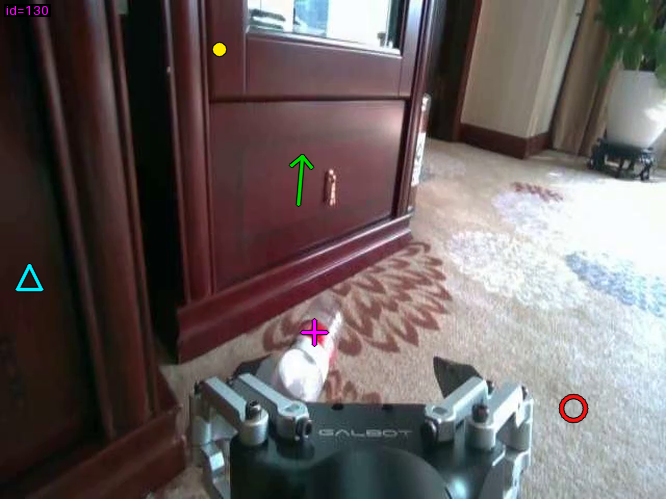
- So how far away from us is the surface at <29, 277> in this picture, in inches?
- 10.2 inches
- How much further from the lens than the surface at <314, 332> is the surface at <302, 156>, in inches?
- 4.2 inches
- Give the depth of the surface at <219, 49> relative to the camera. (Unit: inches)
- 17.1 inches
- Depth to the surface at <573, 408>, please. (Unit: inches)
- 20.4 inches
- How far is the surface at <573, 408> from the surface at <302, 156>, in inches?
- 20.9 inches
